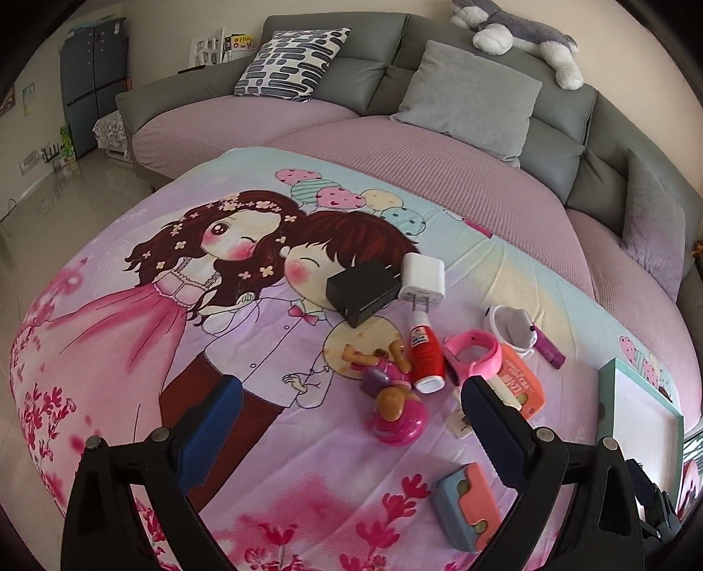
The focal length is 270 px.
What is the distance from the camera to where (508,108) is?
1.753 ft

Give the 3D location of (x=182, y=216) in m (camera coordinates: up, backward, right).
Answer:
(0.106, -0.274, -0.206)

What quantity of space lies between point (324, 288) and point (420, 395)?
0.415ft

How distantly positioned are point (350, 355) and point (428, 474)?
0.106 m

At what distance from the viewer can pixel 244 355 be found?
0.647 ft

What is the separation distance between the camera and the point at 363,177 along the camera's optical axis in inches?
15.49

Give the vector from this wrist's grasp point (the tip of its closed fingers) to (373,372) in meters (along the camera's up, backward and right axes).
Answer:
(-0.012, -0.047, 0.016)

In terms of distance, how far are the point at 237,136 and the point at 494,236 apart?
0.623m

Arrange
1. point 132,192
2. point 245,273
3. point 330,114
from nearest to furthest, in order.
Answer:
point 245,273, point 330,114, point 132,192

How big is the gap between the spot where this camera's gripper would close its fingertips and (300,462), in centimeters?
8.2

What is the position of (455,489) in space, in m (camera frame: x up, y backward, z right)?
(-0.125, -0.138, 0.070)

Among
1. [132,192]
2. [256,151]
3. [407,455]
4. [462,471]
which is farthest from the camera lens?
[132,192]

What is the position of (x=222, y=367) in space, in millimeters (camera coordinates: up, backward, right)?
(-50, -186, -97)

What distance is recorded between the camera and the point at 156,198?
0.298m

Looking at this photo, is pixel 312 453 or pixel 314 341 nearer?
pixel 312 453

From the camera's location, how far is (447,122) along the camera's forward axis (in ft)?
1.973

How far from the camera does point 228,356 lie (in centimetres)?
19.3

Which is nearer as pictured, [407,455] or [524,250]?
[407,455]

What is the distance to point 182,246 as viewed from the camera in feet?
0.815

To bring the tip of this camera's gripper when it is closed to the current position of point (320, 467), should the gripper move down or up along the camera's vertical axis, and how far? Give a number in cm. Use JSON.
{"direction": "down", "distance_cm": 7.4}

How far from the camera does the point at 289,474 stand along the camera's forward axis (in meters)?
0.148

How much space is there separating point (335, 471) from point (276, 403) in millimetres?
63

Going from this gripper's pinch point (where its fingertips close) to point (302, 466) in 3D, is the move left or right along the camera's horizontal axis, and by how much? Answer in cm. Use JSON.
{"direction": "left", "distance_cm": 3.2}

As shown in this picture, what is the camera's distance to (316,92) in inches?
31.58

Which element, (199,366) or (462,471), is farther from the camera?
(199,366)

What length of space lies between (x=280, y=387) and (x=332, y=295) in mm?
89

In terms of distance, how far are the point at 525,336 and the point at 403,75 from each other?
987 mm
